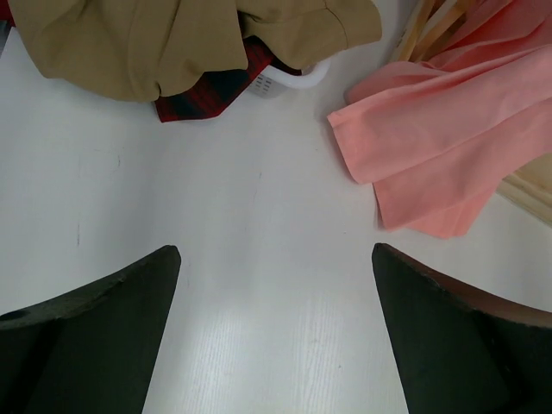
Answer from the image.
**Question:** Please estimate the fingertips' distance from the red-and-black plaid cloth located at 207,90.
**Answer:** 241 millimeters

